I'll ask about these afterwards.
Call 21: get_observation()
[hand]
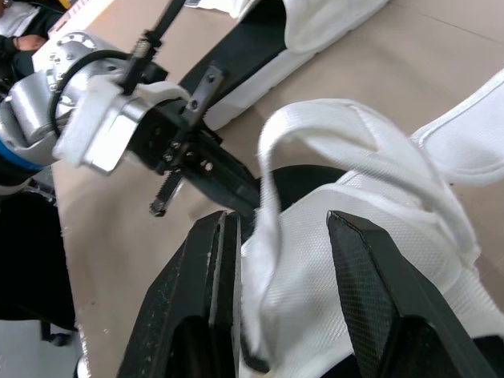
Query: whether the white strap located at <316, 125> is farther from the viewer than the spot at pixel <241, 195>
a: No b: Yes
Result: a
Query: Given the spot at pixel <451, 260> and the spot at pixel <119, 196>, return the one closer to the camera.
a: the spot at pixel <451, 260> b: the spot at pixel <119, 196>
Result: a
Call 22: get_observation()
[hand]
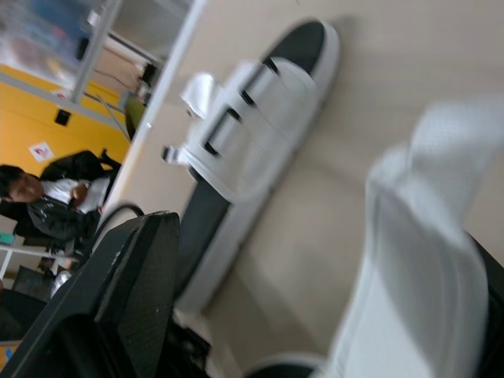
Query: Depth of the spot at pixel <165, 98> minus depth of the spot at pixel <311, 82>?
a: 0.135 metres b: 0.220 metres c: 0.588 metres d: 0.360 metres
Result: d
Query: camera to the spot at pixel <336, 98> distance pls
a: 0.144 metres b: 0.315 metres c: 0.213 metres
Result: c
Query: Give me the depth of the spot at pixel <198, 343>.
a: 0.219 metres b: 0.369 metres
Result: a
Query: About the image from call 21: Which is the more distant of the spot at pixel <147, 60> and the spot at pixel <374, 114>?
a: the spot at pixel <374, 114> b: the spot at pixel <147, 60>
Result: b
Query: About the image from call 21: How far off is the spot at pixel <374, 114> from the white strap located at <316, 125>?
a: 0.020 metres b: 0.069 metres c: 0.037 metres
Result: c
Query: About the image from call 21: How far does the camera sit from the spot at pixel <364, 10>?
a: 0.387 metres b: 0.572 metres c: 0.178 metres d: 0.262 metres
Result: d
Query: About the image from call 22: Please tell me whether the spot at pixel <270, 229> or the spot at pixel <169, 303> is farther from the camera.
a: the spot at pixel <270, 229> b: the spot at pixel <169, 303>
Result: a
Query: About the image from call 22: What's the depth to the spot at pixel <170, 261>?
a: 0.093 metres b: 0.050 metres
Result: a
